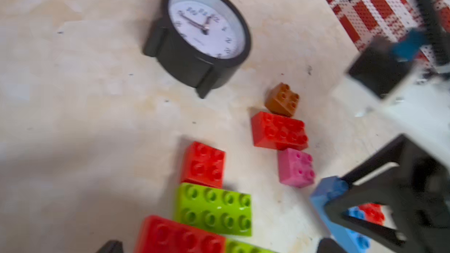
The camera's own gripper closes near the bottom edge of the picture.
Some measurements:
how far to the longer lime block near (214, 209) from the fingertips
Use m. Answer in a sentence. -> The longer lime block near (214, 209) sits 0.099 m from the gripper's fingertips.
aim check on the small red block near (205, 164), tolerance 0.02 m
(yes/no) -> no
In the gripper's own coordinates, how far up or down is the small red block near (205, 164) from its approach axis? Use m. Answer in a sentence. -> The gripper's vertical error to the small red block near (205, 164), expressed in its own frame, is 0.039 m down.
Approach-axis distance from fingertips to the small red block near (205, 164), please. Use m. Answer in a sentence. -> The fingertips would draw even with the small red block near (205, 164) after a forward move of 0.102 m.
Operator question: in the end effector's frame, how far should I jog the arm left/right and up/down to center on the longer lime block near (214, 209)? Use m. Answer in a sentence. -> The alignment correction needed for the longer lime block near (214, 209) in the tool frame is 0.003 m to the left and 0.061 m down.
